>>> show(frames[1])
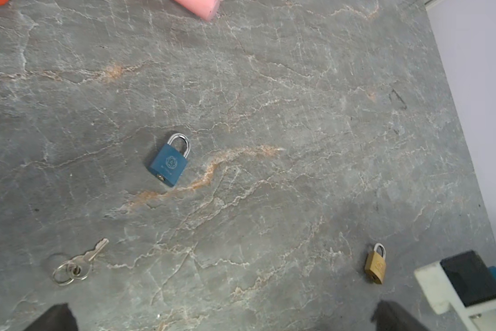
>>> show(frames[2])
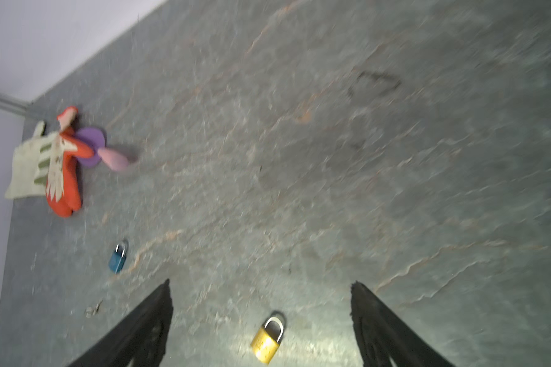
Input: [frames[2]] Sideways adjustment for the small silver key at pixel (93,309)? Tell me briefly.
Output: Something like 28.1 cm left.
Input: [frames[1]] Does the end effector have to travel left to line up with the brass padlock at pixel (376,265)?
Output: No
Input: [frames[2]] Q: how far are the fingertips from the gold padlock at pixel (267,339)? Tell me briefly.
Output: About 15.9 cm straight-line.
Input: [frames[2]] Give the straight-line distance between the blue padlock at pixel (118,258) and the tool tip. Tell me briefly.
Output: The blue padlock at pixel (118,258) is 33.3 cm away.
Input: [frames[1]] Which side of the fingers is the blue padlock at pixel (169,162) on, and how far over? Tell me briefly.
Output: 3.7 cm left, more or less.
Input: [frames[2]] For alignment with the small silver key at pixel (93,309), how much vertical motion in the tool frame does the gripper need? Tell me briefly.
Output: Estimate: 25.8 cm down.
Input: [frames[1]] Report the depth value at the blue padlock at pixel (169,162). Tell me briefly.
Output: About 24.4 cm.
